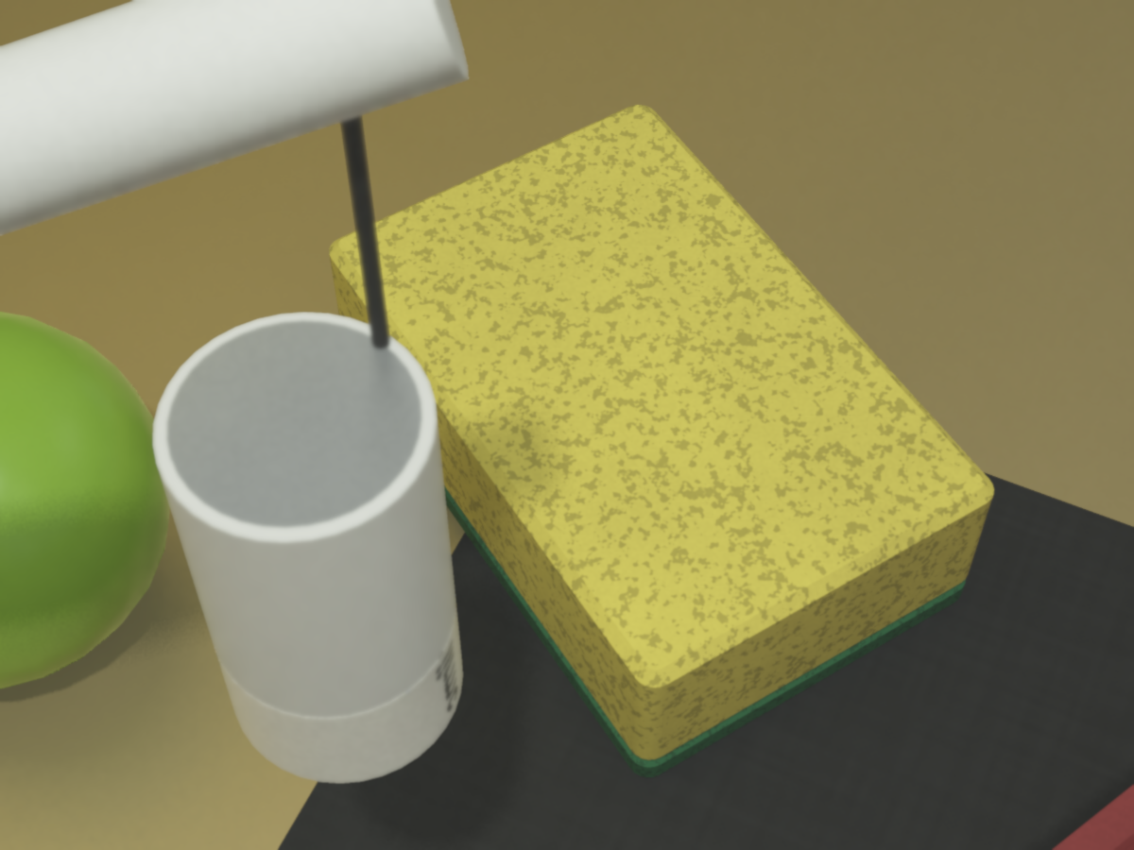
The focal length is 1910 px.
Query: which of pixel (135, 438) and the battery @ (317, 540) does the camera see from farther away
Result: Looks like pixel (135, 438).
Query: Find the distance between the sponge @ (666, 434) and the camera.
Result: Estimated at 33.2 cm.
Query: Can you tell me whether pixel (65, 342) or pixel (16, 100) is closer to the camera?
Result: Pixel (16, 100), I think.
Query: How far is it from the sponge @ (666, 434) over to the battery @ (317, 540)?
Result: Close to 16.8 cm.
